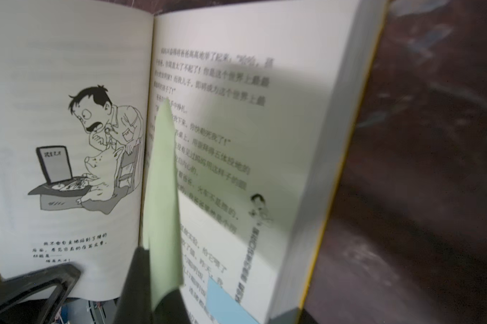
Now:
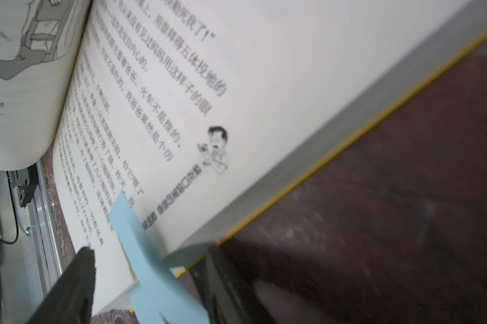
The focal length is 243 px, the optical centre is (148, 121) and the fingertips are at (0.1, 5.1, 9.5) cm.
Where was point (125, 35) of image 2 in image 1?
[176, 156]
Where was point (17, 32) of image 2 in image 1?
[112, 179]
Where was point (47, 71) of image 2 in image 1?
[131, 199]
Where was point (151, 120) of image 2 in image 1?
[212, 207]
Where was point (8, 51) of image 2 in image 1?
[107, 193]
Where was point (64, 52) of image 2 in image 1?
[138, 182]
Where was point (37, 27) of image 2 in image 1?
[122, 172]
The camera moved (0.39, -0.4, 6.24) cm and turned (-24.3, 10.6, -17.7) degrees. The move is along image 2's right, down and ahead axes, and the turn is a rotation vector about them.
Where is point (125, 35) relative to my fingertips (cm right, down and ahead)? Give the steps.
Same point in image 1: (176, 156)
Lens distortion: small, but non-square pixels can throw off triangulation
Depth by eye: about 10.7 cm
Right of the camera: about -1.0 cm
Down from the camera: about -3.5 cm
Offset = (right, down, depth) - fingertips = (-1.0, -3.5, 10.7) - (0.1, 5.1, 9.5) = (-1.1, -8.6, 1.2) cm
Between the fingers? no
